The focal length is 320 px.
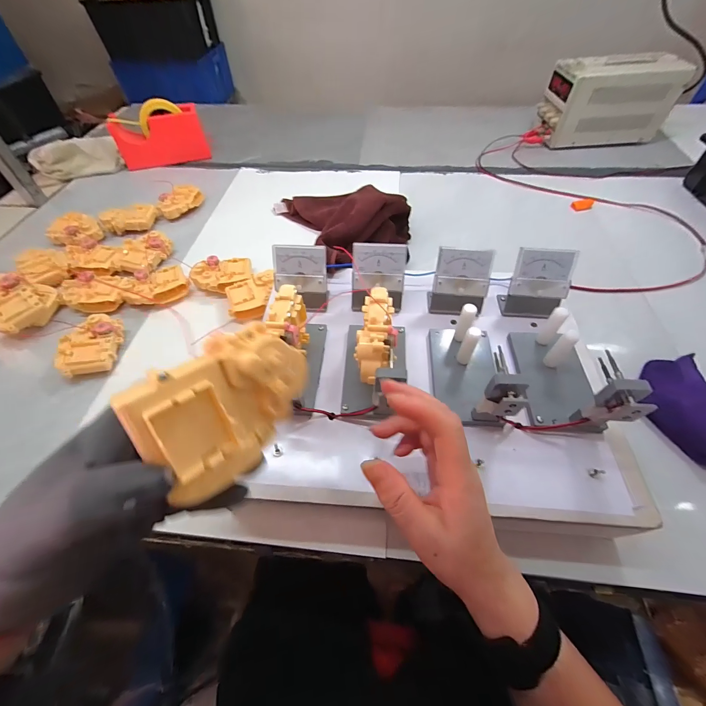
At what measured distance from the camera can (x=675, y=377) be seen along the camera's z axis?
1.375ft

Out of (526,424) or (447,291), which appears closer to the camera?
(526,424)

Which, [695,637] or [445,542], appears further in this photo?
[695,637]

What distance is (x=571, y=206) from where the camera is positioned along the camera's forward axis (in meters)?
0.684

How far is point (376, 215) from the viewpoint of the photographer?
531mm

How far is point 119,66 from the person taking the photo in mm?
1619

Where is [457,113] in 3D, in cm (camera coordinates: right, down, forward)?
(33.4, -76.6, 103.5)

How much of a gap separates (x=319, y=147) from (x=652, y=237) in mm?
775

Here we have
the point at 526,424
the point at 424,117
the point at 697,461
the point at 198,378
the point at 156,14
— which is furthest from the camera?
the point at 156,14

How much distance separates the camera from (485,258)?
0.384m

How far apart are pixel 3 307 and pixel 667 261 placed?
3.539 ft

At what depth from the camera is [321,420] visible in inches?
13.36

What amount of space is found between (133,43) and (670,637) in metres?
2.701

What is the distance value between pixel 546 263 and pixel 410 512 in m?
0.331

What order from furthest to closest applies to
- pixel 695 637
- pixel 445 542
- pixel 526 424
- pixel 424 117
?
pixel 424 117, pixel 695 637, pixel 526 424, pixel 445 542

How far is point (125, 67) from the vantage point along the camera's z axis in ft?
5.333

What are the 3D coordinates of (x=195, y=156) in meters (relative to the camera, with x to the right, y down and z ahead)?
(-0.401, -0.501, 0.825)

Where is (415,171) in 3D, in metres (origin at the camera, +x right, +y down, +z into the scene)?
(0.150, -0.435, 0.777)

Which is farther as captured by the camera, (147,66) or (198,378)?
(147,66)

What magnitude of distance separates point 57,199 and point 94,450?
866 millimetres

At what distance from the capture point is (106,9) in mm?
1481

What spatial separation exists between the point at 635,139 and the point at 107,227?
4.207 feet

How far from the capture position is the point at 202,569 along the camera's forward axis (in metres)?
0.708
